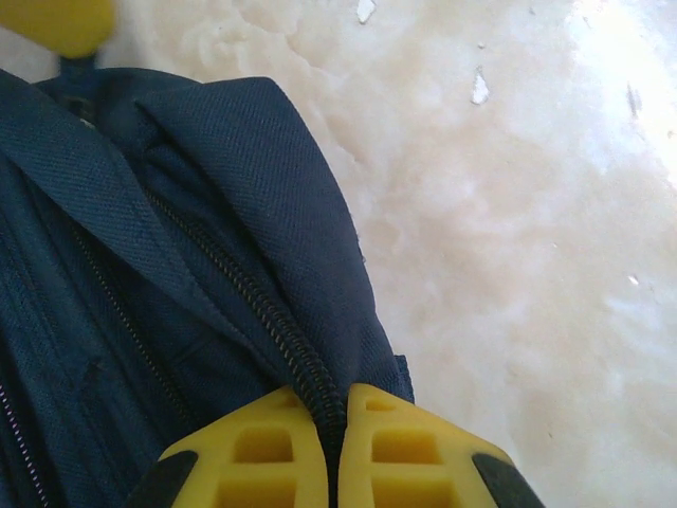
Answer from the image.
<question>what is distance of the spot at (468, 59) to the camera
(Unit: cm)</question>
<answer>Approximately 13.5 centimetres.</answer>
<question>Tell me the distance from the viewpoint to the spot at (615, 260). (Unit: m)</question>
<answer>Approximately 0.120 metres.</answer>
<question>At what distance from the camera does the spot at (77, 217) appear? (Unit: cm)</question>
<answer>Approximately 9.1 centimetres.</answer>
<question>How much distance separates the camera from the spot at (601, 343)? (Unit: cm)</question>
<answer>Approximately 12.0 centimetres.</answer>
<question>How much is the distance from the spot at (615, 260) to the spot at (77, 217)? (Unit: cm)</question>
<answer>Approximately 14.2 centimetres.</answer>
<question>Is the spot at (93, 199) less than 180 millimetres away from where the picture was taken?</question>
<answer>Yes.</answer>
